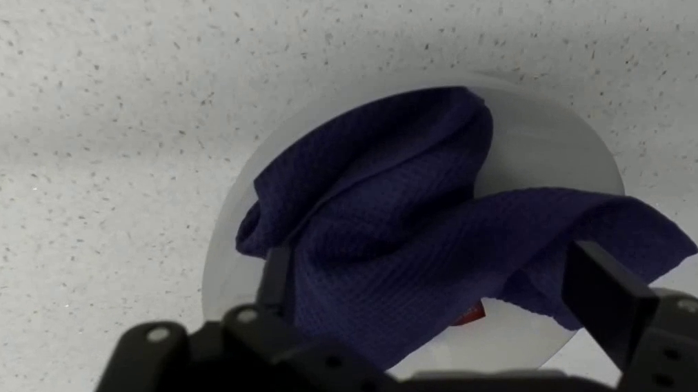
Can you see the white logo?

no

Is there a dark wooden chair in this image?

no

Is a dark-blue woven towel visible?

yes

